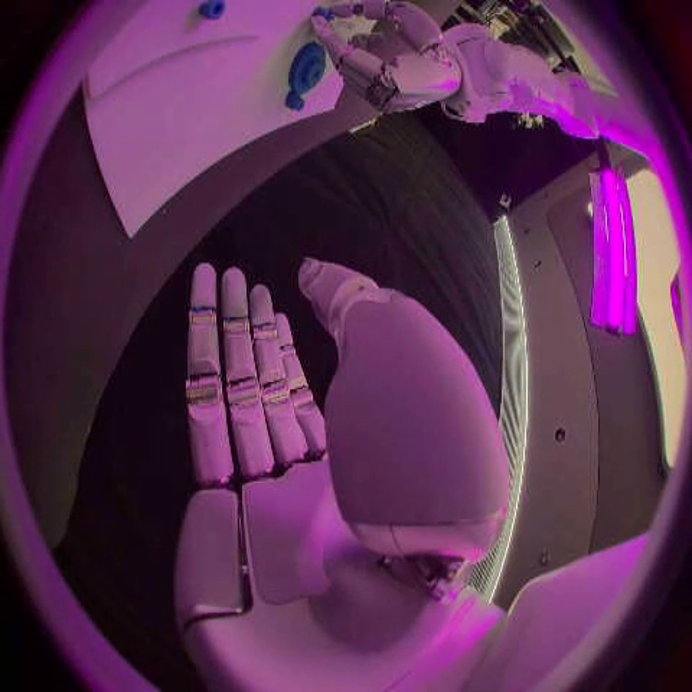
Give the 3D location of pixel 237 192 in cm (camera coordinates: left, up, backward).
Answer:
(15.4, 18.2, -23.0)

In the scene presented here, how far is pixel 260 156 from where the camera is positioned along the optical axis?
0.724 feet

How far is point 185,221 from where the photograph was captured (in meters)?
0.166

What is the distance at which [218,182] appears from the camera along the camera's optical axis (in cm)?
18.0

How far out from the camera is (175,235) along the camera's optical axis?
162 millimetres

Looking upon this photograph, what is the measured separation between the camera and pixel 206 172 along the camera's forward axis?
0.151 metres

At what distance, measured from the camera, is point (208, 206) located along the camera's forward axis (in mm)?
191

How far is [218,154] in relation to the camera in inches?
5.84

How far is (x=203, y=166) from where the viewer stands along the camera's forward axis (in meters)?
0.141

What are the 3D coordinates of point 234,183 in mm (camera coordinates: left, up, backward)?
(149, 180, -211)

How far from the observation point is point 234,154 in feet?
0.563
